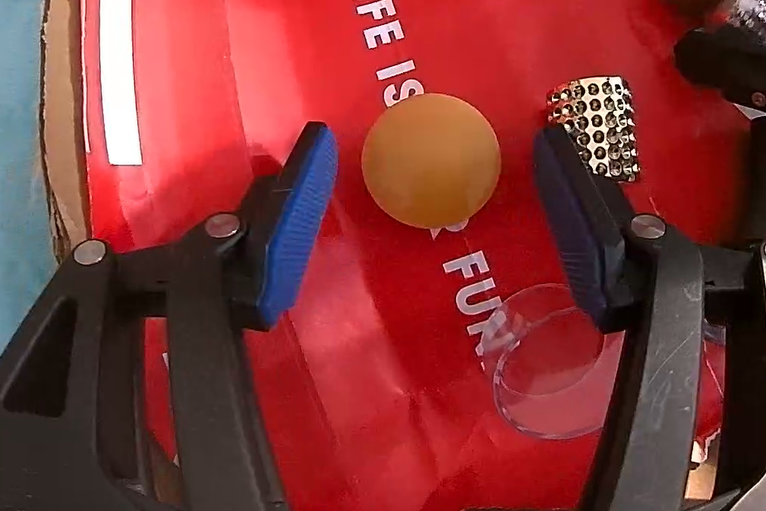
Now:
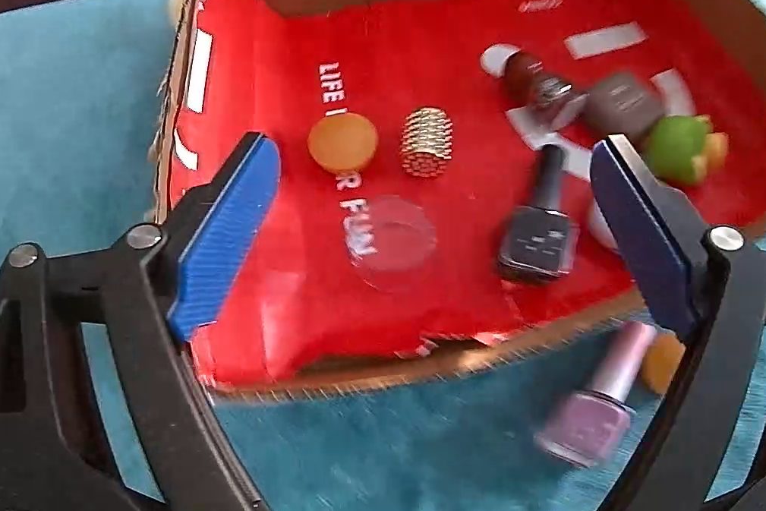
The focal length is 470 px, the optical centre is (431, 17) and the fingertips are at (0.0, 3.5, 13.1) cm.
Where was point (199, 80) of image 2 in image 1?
[120, 88]
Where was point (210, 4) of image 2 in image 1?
out of view
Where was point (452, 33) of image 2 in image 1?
out of view
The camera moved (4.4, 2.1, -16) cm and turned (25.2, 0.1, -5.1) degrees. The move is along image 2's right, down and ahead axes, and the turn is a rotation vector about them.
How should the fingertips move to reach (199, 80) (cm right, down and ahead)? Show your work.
Same point in image 1: (120, 88)
Lens distortion: significant, but it mostly cancels in the depth
Corrected for the turn = (120, 88) rotated by (-25.2, -0.1, 5.1) degrees = (49, 295)
Parallax in y = 295 - 80 = 215 px
Pixels from centre = 295 - 17 = 278 px
Depth = (focal length · move down - pixels from centre · move ahead) / parallax = (470 · 2.1 - 278 · (-16)) / 215 = (987 - (-4448)) / 215 = 5435 / 215 = 25.3 cm
Right of the camera ≈ -13.8 cm
Down from the camera ≈ 3.8 cm
From the fingertips = (right, down, depth) - fingertips = (-13.8, 3.8, 25.3) - (0.0, 3.5, 13.1) = (-13.8, 0.3, 12.2) cm
Between the fingers? no
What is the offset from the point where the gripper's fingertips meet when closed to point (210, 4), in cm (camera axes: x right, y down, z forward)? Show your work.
Same point in image 1: out of view, so can't triangulate
Estimated depth ≈ 29.9 cm
Right of the camera ≈ -15.2 cm
Down from the camera ≈ -0.9 cm
From the fingertips = (right, down, depth) - fingertips = (-15.2, -0.9, 29.9) - (0.0, 3.5, 13.1) = (-15.2, -4.4, 16.8) cm
Between the fingers? no
